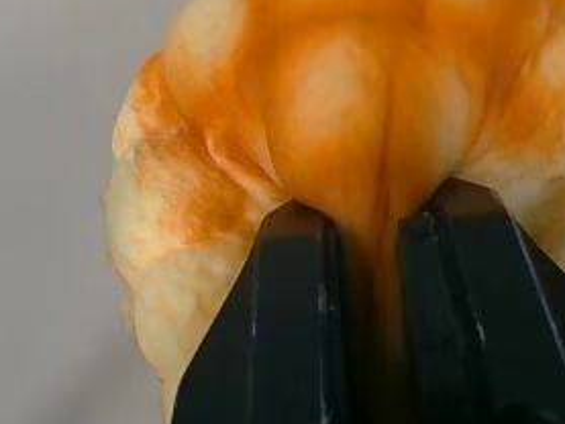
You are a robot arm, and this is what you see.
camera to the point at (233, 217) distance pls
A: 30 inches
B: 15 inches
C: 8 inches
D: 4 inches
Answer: D
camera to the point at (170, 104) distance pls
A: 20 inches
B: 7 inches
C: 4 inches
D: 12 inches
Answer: C
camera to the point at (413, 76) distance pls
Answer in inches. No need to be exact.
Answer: 3 inches
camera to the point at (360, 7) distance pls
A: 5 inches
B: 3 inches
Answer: B
